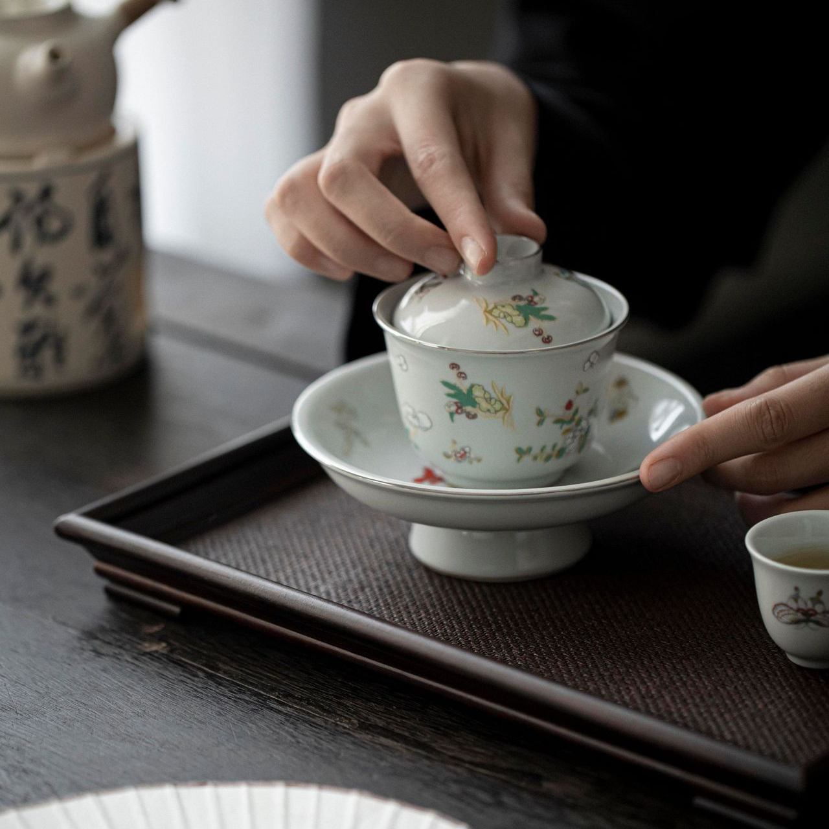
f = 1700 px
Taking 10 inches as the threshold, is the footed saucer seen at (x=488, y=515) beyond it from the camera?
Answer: Yes
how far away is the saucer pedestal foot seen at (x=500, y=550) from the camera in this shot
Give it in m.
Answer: 0.598 metres
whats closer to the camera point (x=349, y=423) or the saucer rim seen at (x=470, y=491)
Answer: The saucer rim seen at (x=470, y=491)
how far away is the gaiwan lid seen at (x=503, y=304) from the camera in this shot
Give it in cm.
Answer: 57.7 centimetres
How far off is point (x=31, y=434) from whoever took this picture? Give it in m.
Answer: 0.768 metres
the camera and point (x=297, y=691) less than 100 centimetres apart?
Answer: Yes
